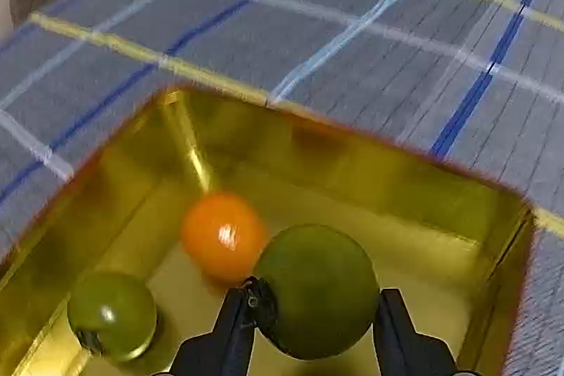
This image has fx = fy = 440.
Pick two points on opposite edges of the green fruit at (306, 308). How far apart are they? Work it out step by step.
True span ≈ 3.5 cm
Edges: (284, 352), (344, 233)
Apparent span = √((344 − 284)² + (352 − 233)²) = 133 px
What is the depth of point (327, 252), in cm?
11.0
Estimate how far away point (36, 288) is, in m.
0.161
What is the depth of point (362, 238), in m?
0.199
